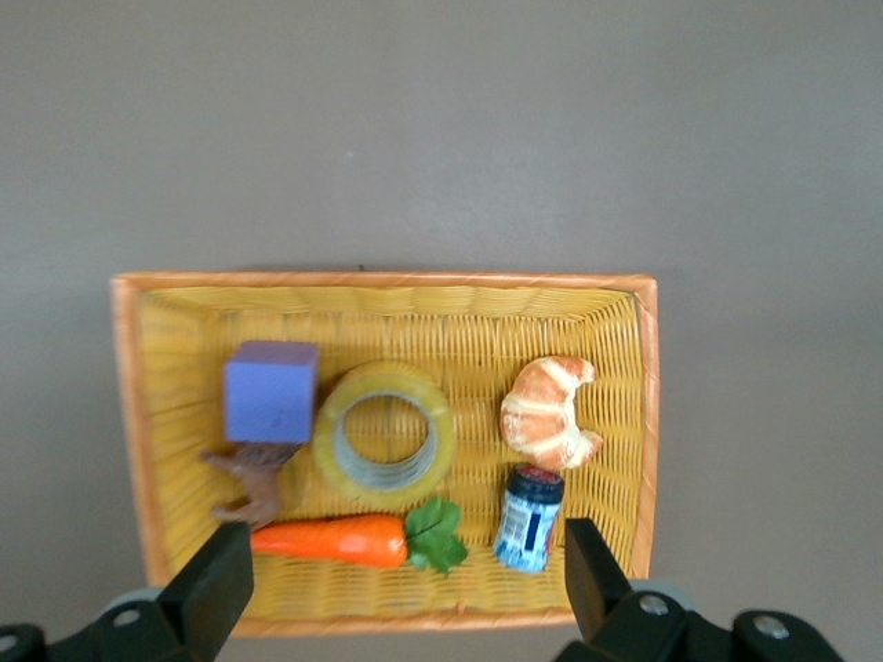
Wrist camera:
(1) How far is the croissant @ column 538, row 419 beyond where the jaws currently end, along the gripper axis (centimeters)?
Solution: 25.7cm
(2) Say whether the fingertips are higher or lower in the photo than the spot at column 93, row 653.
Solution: higher
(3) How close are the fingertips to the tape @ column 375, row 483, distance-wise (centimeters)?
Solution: 28.1cm
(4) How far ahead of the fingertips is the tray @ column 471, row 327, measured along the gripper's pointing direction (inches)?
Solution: 11.7in
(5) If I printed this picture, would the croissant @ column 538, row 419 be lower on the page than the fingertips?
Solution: no
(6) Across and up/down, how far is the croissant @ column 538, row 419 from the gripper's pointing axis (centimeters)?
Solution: right 8.8cm, then down 3.9cm
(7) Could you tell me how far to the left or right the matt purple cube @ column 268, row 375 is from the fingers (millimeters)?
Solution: left 114mm
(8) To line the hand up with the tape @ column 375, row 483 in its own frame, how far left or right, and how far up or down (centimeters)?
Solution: left 4.2cm, then down 9.3cm
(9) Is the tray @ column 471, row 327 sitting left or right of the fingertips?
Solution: right
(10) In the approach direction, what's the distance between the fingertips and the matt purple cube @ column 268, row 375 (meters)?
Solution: 0.224m
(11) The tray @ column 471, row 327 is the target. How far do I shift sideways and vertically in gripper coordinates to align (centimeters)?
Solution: right 3.6cm, then up 3.0cm
